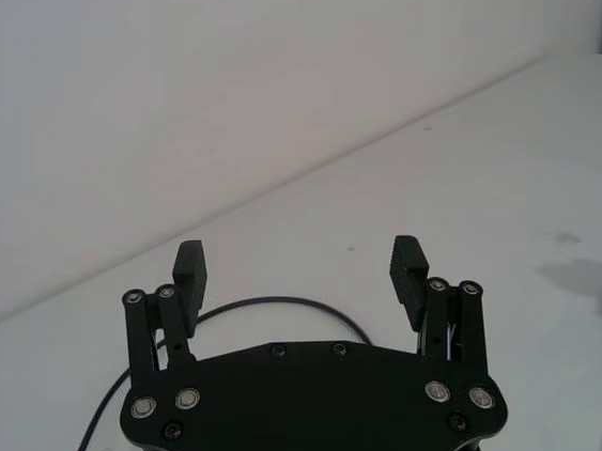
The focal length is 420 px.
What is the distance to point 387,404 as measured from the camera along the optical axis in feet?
0.332

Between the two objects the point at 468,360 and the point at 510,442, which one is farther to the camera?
the point at 510,442

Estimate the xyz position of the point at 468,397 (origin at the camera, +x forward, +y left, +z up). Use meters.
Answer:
(0.103, -0.041, -0.042)

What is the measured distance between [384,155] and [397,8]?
194mm

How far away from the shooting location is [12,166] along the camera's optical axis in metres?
0.348

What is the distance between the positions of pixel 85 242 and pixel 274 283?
0.646 feet

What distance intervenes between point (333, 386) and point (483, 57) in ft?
2.407

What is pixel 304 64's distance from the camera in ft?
1.647

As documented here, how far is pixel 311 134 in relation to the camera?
0.547 m

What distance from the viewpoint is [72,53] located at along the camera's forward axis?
34.1cm

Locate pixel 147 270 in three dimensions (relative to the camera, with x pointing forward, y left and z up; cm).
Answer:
(44.3, 16.4, -4.9)

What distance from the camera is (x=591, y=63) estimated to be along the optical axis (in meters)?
0.830

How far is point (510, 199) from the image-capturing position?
473 mm

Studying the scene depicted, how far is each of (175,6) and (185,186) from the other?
0.175m

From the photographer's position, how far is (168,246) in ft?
1.538

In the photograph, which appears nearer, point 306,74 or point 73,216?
point 73,216

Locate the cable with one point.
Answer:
(282, 299)

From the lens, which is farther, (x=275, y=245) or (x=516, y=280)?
(x=275, y=245)
